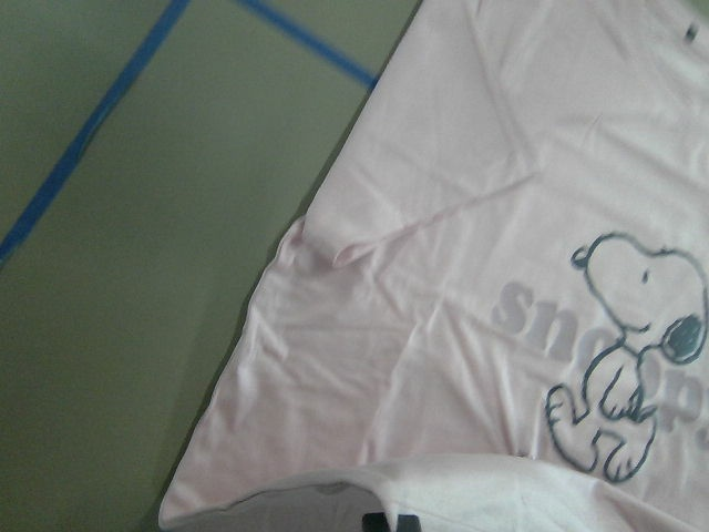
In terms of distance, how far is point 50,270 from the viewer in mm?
329

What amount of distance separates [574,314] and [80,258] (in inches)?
14.37

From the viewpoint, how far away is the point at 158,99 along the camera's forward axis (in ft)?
1.21

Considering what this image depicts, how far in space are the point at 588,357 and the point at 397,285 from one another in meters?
0.17

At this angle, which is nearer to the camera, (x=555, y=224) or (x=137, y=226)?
(x=137, y=226)

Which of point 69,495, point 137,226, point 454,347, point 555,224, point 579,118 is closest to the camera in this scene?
point 69,495

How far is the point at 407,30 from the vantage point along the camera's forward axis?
0.43 metres

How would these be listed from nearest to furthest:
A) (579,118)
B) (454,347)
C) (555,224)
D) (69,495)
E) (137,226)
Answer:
(69,495)
(137,226)
(454,347)
(555,224)
(579,118)

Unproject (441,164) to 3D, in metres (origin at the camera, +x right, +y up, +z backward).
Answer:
(0.069, 0.083, -0.411)

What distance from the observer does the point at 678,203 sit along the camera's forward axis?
0.46m

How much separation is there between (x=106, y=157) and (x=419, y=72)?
0.25 meters

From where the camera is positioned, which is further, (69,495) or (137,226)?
(137,226)

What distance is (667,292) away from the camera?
43.8 centimetres

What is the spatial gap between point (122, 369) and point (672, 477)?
1.366 ft

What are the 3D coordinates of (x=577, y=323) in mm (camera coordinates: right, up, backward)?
(178, -43, -411)

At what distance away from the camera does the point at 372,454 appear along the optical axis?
35.2cm

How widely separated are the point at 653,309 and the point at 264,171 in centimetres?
33.7

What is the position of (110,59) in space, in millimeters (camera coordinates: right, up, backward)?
(-174, 149, -365)

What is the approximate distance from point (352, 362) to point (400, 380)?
0.04 meters

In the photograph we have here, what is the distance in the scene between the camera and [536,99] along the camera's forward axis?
1.463ft

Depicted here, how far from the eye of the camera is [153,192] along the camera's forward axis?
1.163 feet

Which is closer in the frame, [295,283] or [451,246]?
[295,283]

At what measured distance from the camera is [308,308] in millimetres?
363
